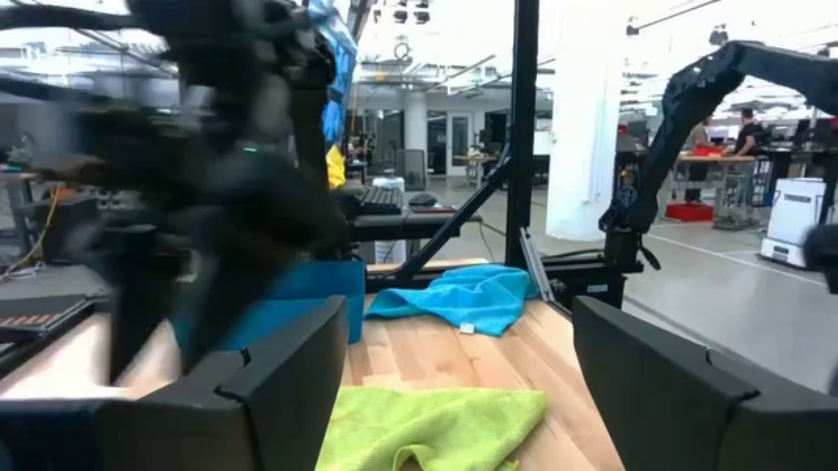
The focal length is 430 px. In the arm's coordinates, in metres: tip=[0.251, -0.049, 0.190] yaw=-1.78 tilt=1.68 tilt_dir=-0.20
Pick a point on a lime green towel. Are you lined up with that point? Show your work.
Lime green towel: pixel (458, 429)
Where the gripper would land, going straight down: below the picture
Error right in the picture ~ 0.024 m
Error up in the picture ~ 0.238 m
Picture right, in the arm's axes = (cos(yaw), sin(yaw)) = (cos(-1.78), sin(-1.78)) = (-0.208, -0.978)
Picture up, in the arm's axes = (-sin(yaw), cos(yaw)) = (0.978, -0.208)
Move = error right * picture right + error up * picture up = 0.024 * (-0.208, -0.978) + 0.238 * (0.978, -0.208) = (0.228, -0.073) m
Goal = tip + move = (0.251, -0.049) + (0.228, -0.073) = (0.479, -0.122) m
Distance to move = sqrt(0.228**2 + (-0.073)**2) = 0.239 m
Lined up (within 0.02 m)? 0.239 >= 0.02, so no
